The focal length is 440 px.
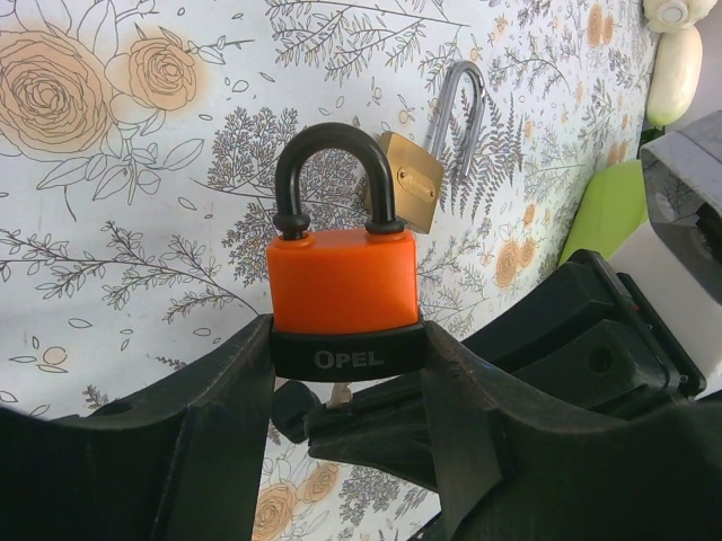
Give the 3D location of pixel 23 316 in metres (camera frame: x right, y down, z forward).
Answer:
(-0.116, 0.015, 0.154)

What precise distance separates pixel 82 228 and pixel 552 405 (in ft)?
0.54

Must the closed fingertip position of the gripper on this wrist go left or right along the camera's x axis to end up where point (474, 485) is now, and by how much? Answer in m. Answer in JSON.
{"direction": "right", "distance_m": 0.025}

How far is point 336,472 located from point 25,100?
0.26 meters

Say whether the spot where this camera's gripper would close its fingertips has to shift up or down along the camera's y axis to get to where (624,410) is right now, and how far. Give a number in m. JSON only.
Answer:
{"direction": "down", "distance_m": 0.023}

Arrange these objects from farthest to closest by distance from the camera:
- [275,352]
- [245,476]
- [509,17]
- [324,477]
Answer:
1. [509,17]
2. [324,477]
3. [275,352]
4. [245,476]

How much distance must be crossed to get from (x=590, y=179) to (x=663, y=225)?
42.2 cm

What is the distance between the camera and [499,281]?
0.41 m

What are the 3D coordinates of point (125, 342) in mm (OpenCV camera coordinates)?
(-93, 28, 181)

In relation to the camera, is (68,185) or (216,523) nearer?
(216,523)

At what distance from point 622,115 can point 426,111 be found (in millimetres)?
413

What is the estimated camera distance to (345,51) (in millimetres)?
230

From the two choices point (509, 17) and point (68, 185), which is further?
point (509, 17)

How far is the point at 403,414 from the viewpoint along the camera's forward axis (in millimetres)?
165

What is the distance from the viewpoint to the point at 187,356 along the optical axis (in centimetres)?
20.2

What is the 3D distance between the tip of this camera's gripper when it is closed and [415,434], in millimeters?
53

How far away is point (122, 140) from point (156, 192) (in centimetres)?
2.3

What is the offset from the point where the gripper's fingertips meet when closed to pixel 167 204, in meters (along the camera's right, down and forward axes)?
(-0.075, -0.047, 0.032)

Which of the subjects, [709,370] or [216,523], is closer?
[216,523]

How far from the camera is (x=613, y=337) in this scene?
0.437 ft

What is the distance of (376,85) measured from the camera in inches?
9.84

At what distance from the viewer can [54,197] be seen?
0.15 m

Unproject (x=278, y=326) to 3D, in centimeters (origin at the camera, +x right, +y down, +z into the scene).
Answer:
(-2.2, 1.5, 12.9)

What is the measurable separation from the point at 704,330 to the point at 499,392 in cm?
9.4

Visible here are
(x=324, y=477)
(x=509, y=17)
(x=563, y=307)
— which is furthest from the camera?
(x=509, y=17)

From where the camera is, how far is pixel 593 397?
13.3cm

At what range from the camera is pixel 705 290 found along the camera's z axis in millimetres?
138
